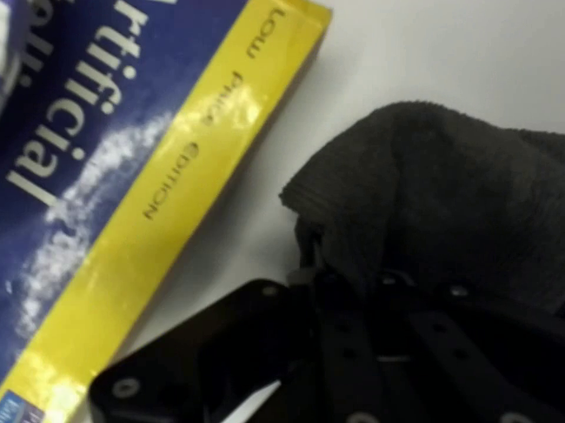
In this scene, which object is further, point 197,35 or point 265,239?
point 265,239

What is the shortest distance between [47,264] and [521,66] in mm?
193

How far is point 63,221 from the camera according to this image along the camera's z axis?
129 millimetres

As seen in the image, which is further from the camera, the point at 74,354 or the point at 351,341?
the point at 74,354

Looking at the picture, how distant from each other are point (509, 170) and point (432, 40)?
0.068m

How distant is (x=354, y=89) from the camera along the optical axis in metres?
0.179

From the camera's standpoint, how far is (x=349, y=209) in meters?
0.133

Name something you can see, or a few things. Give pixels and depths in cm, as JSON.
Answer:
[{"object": "rag", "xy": [462, 187], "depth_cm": 14.7}]

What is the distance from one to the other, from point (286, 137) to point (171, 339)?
0.104 metres

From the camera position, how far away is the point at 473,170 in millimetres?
145

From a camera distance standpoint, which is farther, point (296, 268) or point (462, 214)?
point (296, 268)

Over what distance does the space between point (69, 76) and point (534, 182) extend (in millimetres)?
152

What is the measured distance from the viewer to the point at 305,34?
0.430 ft

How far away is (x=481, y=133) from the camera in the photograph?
0.147 meters

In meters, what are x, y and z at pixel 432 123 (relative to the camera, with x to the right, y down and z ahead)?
(0.049, -0.029, 0.145)

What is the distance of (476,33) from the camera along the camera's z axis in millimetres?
182

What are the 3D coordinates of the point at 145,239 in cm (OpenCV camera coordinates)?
(-4.2, 0.9, 13.1)

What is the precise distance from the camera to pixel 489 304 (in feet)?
0.386
